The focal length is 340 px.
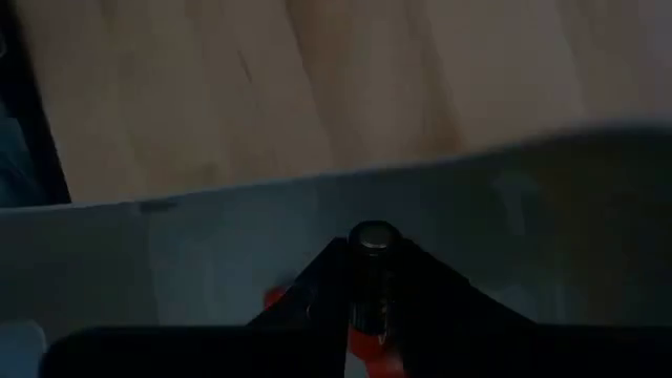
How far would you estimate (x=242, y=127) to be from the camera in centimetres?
15.3

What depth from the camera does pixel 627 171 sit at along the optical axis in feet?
0.370

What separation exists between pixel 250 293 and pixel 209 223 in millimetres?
39

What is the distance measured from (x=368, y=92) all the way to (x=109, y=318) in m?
0.165

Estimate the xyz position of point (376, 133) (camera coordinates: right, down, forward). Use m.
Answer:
(0.015, -0.023, 0.136)

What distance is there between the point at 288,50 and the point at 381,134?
54mm

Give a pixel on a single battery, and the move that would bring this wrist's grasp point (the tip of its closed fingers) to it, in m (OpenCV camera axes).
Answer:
[374, 275], offset (-0.001, 0.004, -0.019)

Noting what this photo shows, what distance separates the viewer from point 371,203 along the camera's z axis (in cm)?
13.8

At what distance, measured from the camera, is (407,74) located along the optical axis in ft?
0.428

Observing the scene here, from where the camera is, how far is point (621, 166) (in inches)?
4.46

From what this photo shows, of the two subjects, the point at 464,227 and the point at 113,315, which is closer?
the point at 464,227

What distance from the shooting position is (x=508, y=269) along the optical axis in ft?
0.414

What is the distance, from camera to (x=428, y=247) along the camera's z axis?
0.438 ft

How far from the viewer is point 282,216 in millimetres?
150

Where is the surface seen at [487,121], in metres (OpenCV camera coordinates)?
(0.055, -0.026, 0.124)

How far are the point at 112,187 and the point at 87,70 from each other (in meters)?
0.062

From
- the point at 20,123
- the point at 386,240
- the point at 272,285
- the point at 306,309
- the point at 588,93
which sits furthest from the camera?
the point at 20,123

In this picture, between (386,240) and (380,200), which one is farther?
(380,200)
